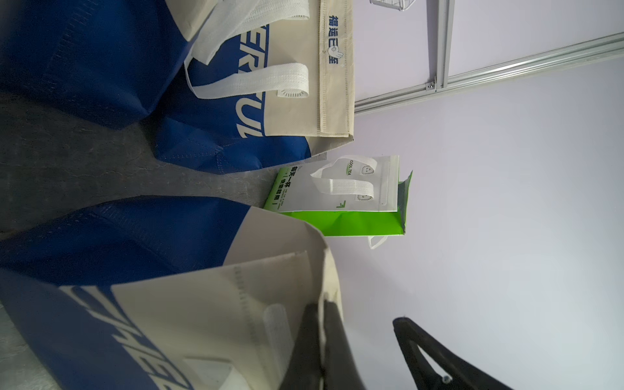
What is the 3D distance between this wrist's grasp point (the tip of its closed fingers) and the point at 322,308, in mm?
15

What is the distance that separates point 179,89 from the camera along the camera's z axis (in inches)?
9.12

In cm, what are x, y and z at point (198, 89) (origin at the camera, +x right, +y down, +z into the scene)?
(-11.9, -9.9, 22.5)

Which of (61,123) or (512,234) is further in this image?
(512,234)

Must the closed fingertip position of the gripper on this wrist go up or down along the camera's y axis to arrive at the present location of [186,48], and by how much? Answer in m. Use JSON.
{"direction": "up", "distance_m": 0.136}

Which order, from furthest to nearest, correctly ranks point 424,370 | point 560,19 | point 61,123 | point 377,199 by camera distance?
point 560,19, point 377,199, point 61,123, point 424,370

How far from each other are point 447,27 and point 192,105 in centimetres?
59.1

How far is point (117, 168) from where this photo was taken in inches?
9.93

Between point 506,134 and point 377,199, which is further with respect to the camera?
point 506,134

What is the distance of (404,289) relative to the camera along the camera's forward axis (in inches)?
26.69

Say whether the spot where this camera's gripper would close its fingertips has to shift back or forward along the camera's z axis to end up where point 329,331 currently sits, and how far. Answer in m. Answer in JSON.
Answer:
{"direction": "back", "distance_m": 0.021}

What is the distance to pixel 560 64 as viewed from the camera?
0.587m

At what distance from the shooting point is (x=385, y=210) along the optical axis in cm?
34.9

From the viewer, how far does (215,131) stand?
240 mm

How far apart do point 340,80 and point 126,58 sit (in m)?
0.179

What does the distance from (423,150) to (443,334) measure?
1.680 ft

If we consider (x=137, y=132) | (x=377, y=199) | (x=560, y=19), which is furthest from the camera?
(x=560, y=19)

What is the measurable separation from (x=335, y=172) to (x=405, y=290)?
0.487m

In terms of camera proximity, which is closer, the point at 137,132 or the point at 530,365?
the point at 137,132

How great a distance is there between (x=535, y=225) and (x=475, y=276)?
19.1cm

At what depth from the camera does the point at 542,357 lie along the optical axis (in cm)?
52.9

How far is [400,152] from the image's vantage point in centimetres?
74.8

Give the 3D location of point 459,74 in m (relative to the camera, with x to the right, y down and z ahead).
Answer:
(0.445, -0.340, 0.675)

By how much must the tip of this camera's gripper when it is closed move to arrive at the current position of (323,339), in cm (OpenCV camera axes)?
(0.3, -0.6, -2.4)

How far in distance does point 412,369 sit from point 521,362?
67.8 centimetres

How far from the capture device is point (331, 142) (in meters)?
0.239

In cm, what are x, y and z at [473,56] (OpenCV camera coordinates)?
(44.5, -35.5, 61.3)
